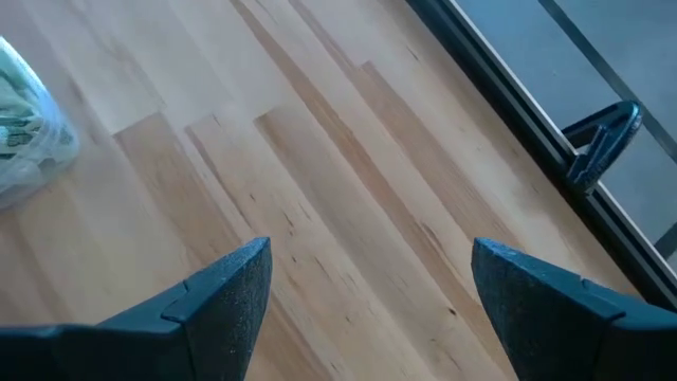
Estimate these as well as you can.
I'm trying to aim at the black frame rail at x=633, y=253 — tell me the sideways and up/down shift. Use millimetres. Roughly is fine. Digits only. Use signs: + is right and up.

225, -90

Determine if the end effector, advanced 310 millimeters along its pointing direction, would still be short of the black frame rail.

No

